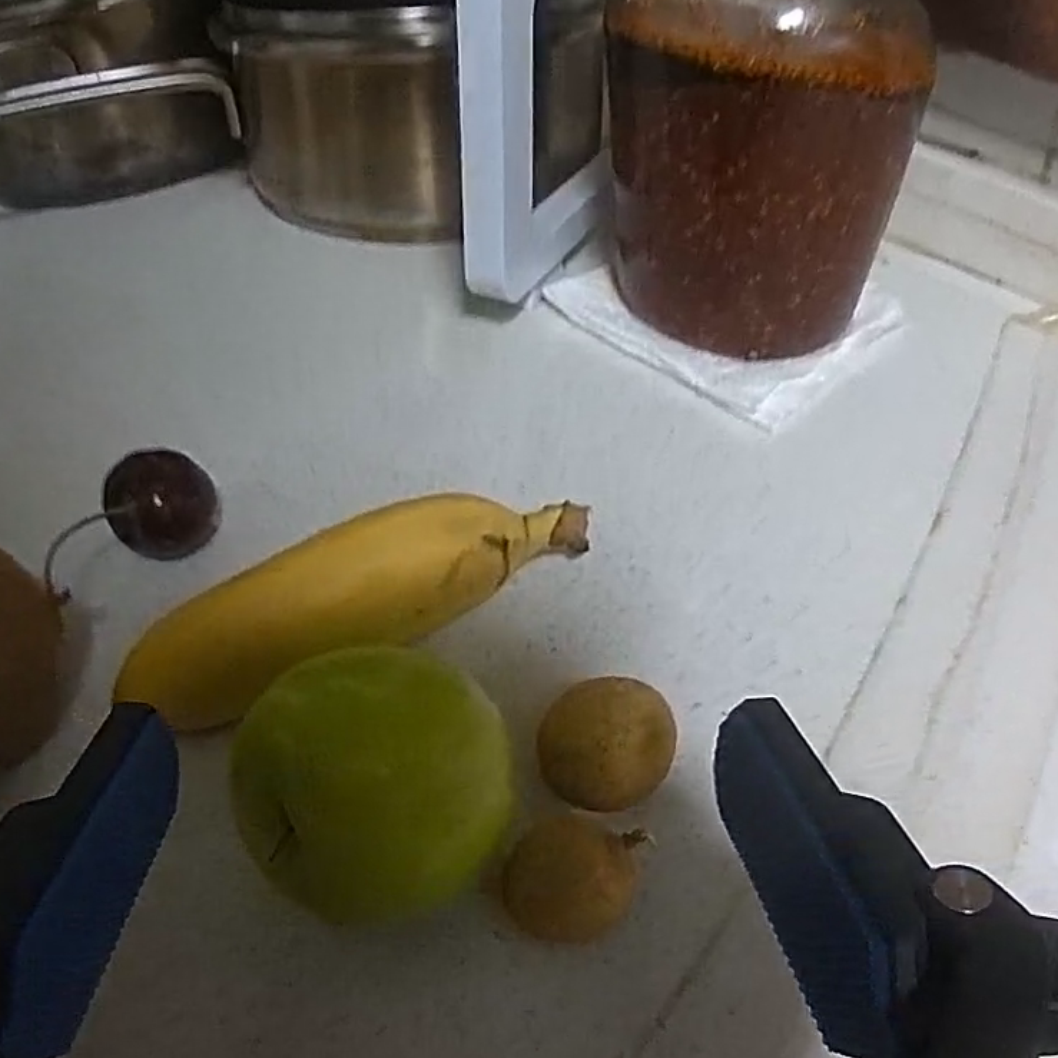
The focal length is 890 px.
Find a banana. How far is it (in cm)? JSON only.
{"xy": [387, 577], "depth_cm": 17.6}
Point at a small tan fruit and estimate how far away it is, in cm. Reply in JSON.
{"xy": [610, 732], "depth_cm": 15.2}
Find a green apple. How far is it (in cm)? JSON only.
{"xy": [371, 765], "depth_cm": 12.7}
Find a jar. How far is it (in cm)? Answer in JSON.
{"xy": [769, 35], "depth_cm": 19.8}
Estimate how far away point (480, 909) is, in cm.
14.8
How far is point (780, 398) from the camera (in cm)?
25.4
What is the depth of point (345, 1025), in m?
0.13
